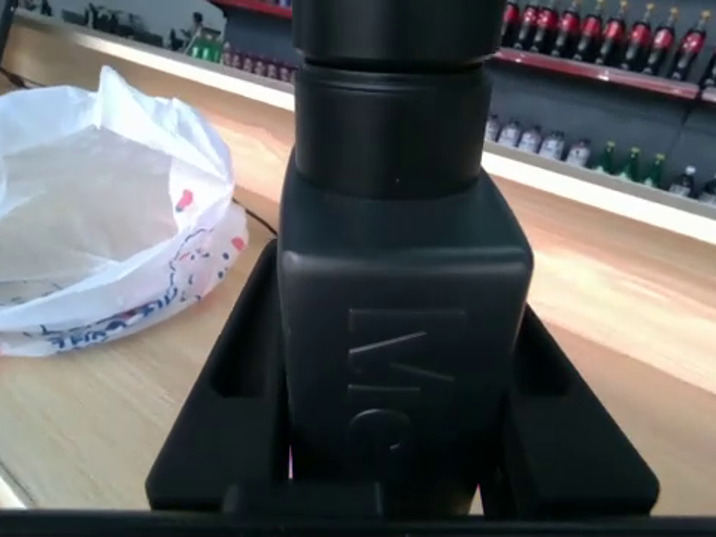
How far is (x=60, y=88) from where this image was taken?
455 mm

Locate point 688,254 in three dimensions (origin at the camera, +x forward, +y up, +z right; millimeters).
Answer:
(489, 14, 323)

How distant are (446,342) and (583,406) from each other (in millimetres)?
28

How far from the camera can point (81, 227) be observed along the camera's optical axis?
498 mm

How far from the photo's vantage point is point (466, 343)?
0.235ft

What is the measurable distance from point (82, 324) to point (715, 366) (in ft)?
1.913

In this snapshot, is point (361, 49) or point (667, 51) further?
point (667, 51)

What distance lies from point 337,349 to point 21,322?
320 mm

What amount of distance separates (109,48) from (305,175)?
84.5 cm

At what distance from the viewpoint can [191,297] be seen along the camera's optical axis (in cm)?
40.4

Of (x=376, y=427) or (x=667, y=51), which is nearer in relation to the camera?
(x=376, y=427)

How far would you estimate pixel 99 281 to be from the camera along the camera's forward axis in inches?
13.32

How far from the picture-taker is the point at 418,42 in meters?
0.065

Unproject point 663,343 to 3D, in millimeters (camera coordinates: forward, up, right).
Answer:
(524, -79, 320)

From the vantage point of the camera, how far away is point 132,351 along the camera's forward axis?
34.5cm

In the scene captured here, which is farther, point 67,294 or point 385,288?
point 67,294

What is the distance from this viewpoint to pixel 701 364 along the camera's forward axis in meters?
0.511
